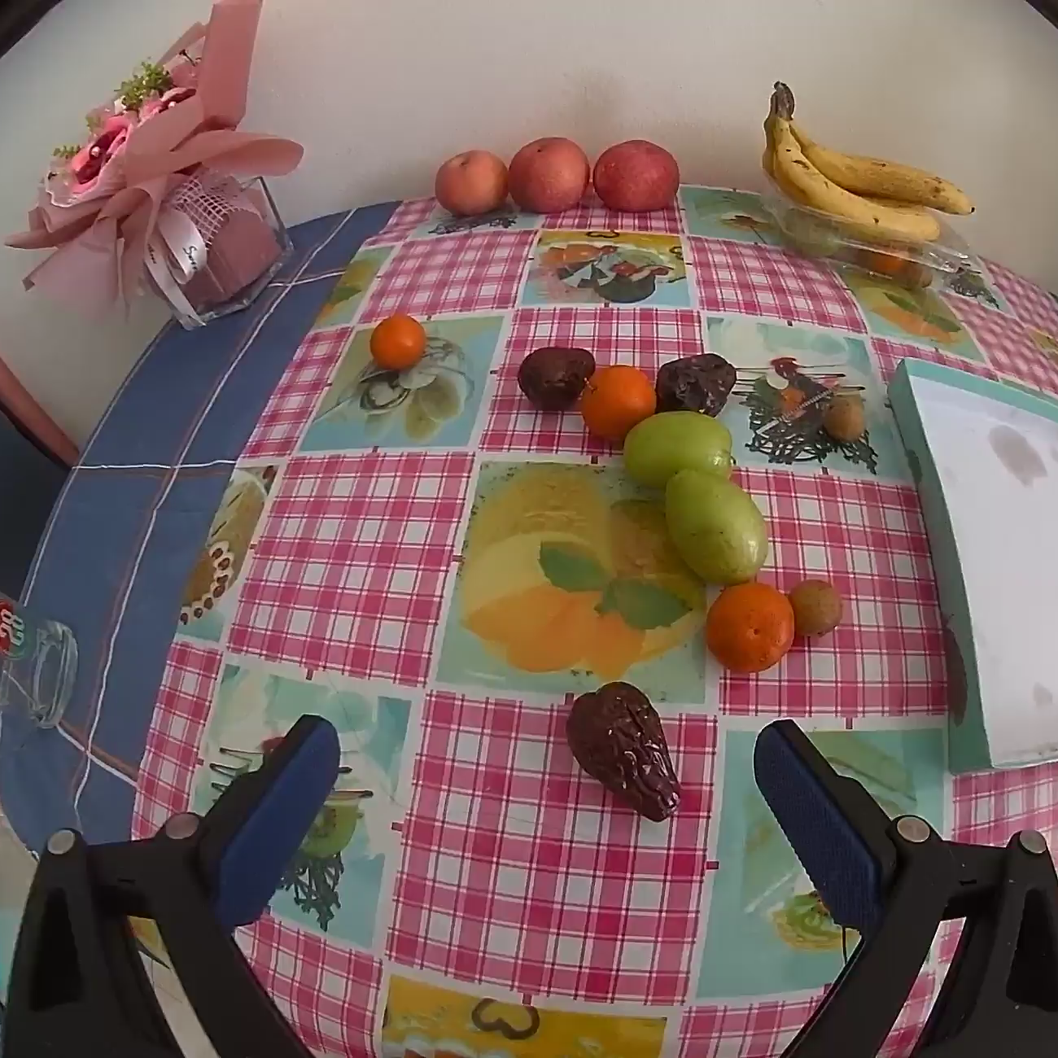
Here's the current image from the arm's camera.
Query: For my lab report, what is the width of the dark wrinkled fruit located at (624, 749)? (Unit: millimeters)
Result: 31 mm
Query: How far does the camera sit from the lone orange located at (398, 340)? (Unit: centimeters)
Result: 27.6 cm
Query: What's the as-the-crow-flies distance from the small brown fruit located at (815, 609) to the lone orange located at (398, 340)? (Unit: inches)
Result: 10.7 in
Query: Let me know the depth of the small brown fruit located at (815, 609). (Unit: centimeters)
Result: 18.2 cm
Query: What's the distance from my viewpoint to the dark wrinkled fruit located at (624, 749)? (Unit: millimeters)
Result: 163 mm
